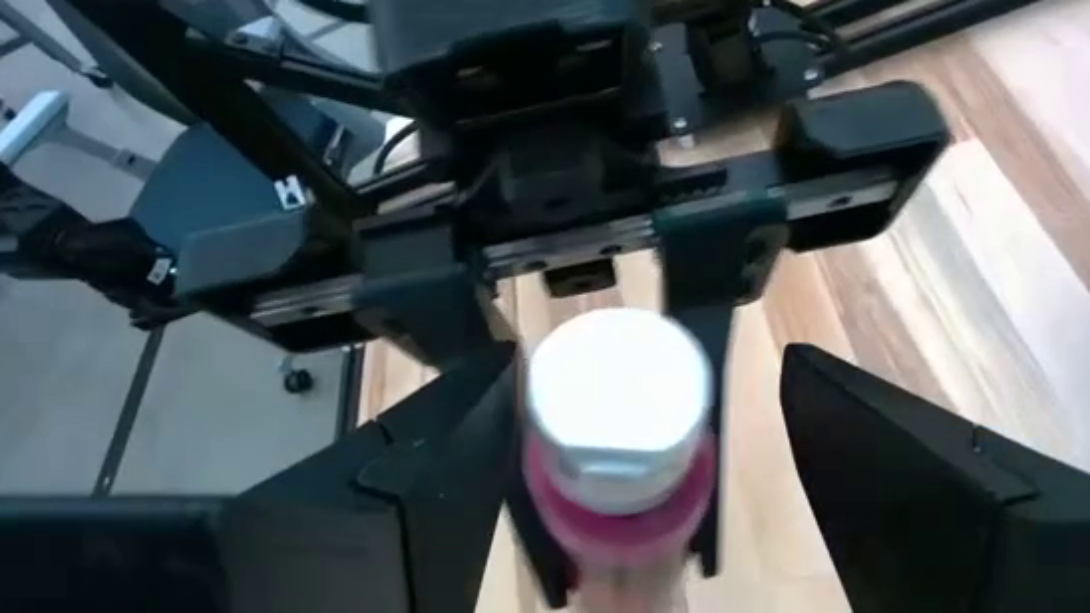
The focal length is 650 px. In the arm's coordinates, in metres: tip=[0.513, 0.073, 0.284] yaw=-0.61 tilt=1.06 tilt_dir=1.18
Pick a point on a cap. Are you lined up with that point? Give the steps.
Cap: pixel (617, 385)
Going straight down, the gripper lands at: (653, 368)
Error right in the picture ≈ -0.003 m
Error up in the picture ≈ -0.008 m
Picture right, in the arm's axes = (cos(yaw), sin(yaw)) = (cos(-0.61), sin(-0.61)) = (0.820, -0.573)
Picture up, in the arm's axes = (-sin(yaw), cos(yaw)) = (0.573, 0.820)
Move = error right × picture right + error up × picture up = -0.003 × (0.820, -0.573) + (-0.008) × (0.573, 0.820) = (-0.007, -0.005) m
Goal = tip + move = (0.513, 0.073) + (-0.007, -0.005) = (0.506, 0.068) m
Distance to move = √((-0.007)² + (-0.005)²) = 0.009 m
Lined up (within 0.02 m)? 0.009 < 0.02, so yes
